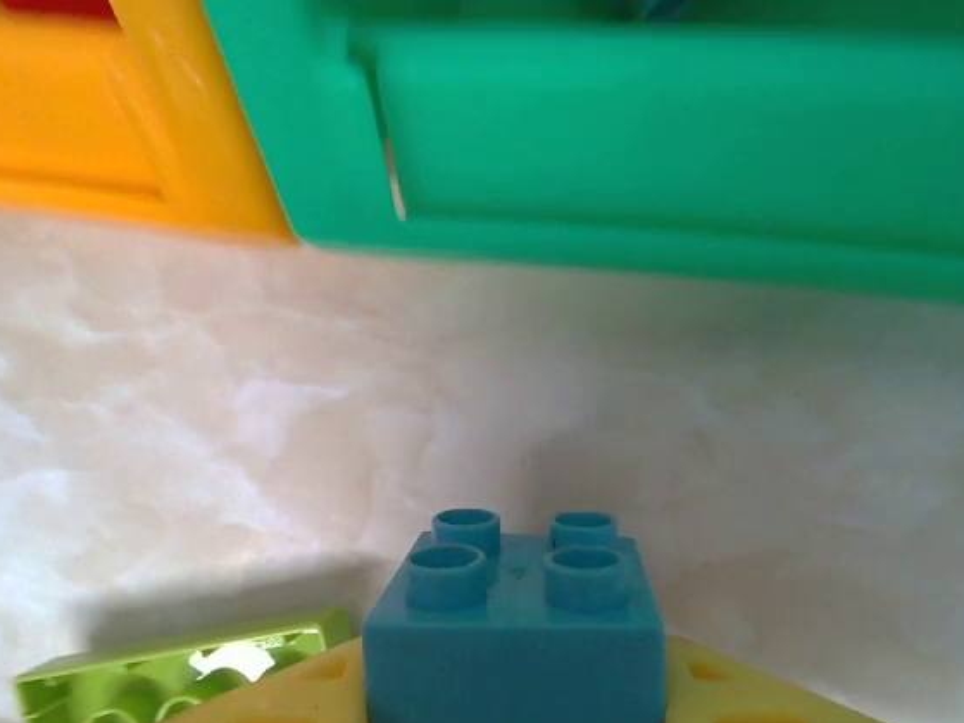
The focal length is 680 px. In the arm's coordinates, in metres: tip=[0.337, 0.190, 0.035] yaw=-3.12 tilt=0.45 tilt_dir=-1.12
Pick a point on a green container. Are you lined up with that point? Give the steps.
Green container: at (856, 145)
Going straight down, the gripper lands at: (518, 677)
Gap right in the picture ~ 0.038 m
Gap up in the picture ~ 0.063 m
Picture right, in the arm's axes = (cos(yaw), sin(yaw)) = (cos(-3.12), sin(-3.12)) = (-1.000, -0.022)
Picture up, in the arm's axes = (-sin(yaw), cos(yaw)) = (0.022, -1.000)
Move = gap right * picture right + gap up * picture up = 0.038 * (-1.000, -0.022) + 0.063 * (0.022, -1.000) = (-0.037, -0.064) m
New position = tip + move = (0.337, 0.190) + (-0.037, -0.064) = (0.300, 0.126) m
Distance to move = sqrt((-0.037)**2 + (-0.064)**2) = 0.074 m
Lined up (within 0.02 m)? 0.074 >= 0.02, so no
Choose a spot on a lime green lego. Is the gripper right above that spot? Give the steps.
Lime green lego: at (87, 699)
Going straight down, the gripper lands at: (518, 677)
Gap right in the picture ~ -0.087 m
Gap up in the picture ~ -0.019 m
Picture right, in the arm's axes = (cos(yaw), sin(yaw)) = (cos(-3.12), sin(-3.12)) = (-1.000, -0.022)
Picture up, in the arm's axes = (-sin(yaw), cos(yaw)) = (0.022, -1.000)
Move = gap right * picture right + gap up * picture up = -0.087 * (-1.000, -0.022) + (-0.019) * (0.022, -1.000) = (0.087, 0.021) m
New position = tip + move = (0.337, 0.190) + (0.087, 0.021) = (0.424, 0.211) m
Distance to move = sqrt(0.087**2 + 0.021**2) = 0.089 m
Lined up (within 0.02 m)? 0.089 >= 0.02, so no
